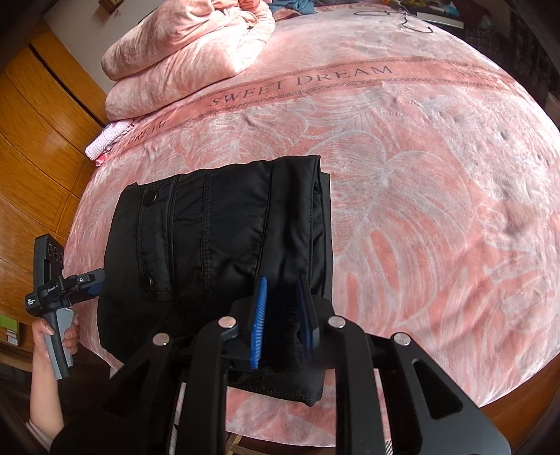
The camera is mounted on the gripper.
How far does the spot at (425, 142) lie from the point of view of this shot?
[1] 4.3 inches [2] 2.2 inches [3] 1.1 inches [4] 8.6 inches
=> 4
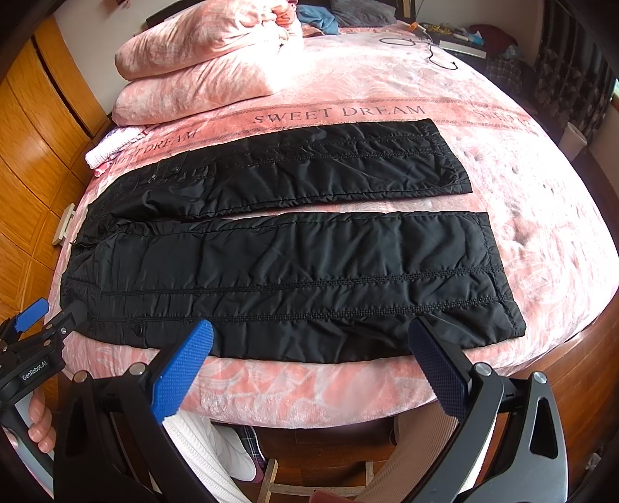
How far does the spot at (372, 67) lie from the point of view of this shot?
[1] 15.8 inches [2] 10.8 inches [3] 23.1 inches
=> 3
